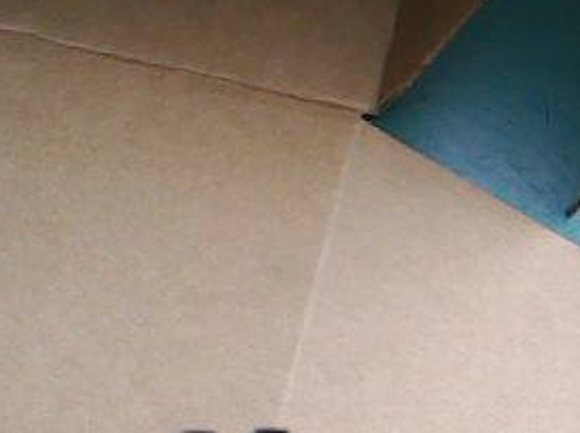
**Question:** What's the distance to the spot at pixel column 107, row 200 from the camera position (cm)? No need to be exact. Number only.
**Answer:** 29

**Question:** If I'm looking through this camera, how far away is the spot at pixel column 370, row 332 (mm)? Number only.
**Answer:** 285

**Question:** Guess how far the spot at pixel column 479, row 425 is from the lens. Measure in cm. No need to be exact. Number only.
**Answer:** 28

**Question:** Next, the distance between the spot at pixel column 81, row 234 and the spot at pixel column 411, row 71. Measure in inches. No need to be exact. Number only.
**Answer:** 4

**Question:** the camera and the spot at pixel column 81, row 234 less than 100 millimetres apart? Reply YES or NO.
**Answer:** NO.

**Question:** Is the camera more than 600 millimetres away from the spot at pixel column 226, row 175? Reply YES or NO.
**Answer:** NO.

